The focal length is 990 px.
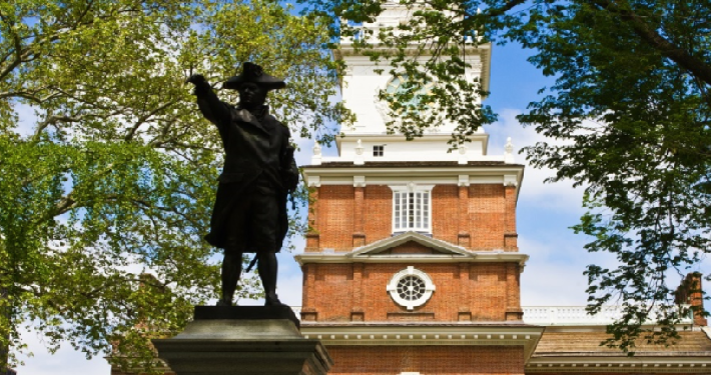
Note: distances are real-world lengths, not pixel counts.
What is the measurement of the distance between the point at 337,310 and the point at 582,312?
40.3 feet

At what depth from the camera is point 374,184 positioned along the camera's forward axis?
37.6 m

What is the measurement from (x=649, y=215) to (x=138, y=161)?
995 cm

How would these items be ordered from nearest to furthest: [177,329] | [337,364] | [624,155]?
1. [624,155]
2. [177,329]
3. [337,364]

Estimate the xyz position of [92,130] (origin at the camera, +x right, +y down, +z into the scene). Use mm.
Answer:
(-5903, -1282, 22266)

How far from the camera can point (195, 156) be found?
22.1 meters

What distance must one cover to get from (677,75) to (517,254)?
1987cm

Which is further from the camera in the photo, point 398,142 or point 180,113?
point 398,142

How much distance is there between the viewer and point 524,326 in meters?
34.7

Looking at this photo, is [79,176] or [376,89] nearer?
[79,176]

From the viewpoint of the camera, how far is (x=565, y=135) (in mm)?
17359

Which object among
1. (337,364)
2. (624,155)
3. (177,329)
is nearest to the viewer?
(624,155)

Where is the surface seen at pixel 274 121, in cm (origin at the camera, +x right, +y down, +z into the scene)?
(-77, -63, 952)

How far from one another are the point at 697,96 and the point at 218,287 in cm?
1024

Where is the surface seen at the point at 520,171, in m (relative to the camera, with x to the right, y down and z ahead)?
(6.15, -0.60, 37.00)

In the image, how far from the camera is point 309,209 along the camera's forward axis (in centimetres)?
2550

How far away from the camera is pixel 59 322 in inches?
761

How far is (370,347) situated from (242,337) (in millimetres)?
27444

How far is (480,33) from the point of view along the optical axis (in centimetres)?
1584

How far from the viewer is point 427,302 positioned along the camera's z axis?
1422 inches

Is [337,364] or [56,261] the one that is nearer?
[56,261]

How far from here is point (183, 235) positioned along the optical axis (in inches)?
834

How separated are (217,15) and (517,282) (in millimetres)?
18294
